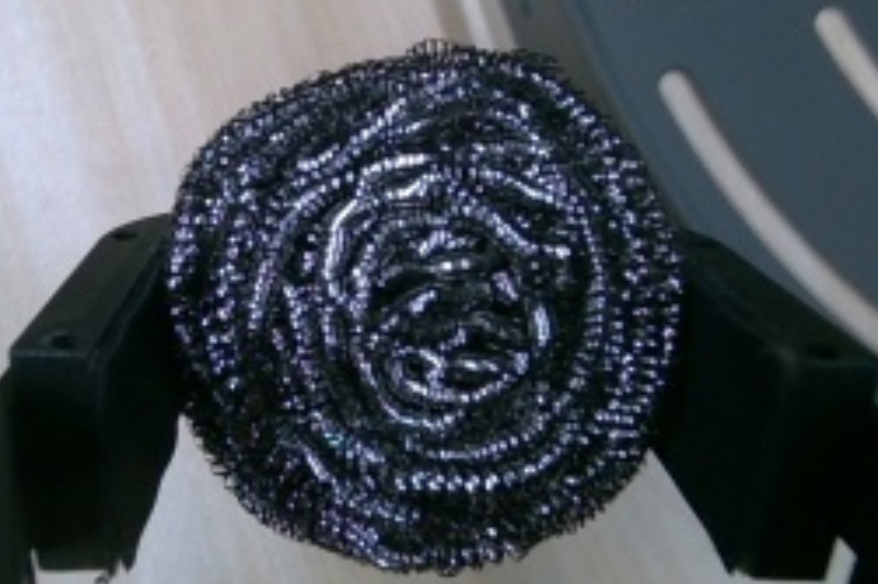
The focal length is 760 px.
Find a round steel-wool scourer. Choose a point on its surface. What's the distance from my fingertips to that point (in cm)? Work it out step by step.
Where the fingertips would meet: at (387, 253), depth ≈ 11.2 cm
Round steel-wool scourer: at (425, 264), depth ≈ 6.3 cm
Forward = object depth - fingertip depth = 6.3 - 11.2 = -4.9 cm
Right of the fingertips ≈ -0.1 cm
Down from the fingertips ≈ -0.2 cm
Total distance = √(forward² + right² + down²) = √((-4.9)² + (-0.1)² + (-0.2)²) = 4.9 cm
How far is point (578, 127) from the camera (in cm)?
6.6
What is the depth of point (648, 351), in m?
0.067
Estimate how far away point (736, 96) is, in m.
0.181
